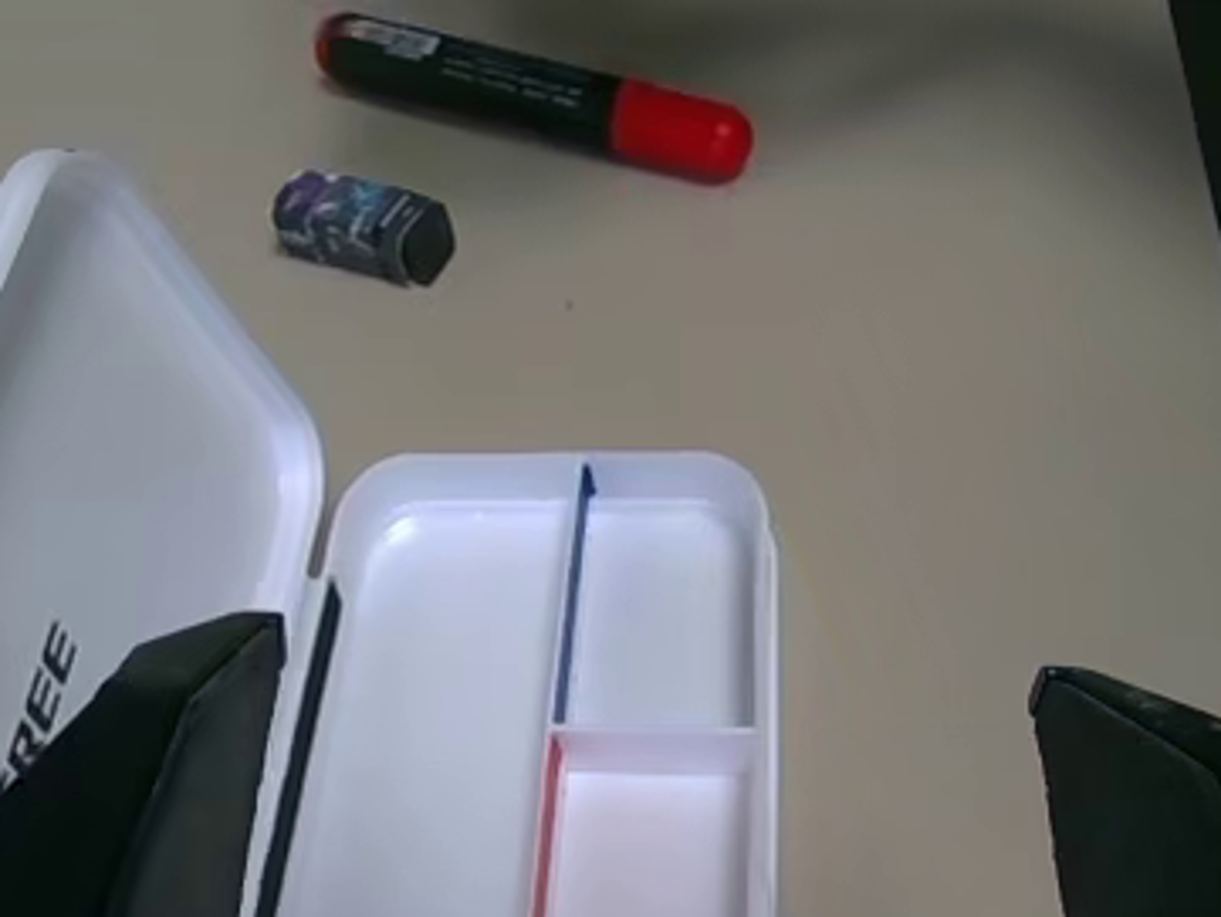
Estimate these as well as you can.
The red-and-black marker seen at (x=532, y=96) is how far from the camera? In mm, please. It's roughly 329 millimeters from the lens.
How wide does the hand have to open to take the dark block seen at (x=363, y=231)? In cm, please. Just about 2.2 centimeters.
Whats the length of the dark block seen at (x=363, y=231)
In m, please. That's around 0.044 meters.
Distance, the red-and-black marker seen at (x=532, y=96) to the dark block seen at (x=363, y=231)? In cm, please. About 5.8 centimeters apart.
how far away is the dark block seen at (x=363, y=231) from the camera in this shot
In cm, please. 31.2 centimeters from the camera.
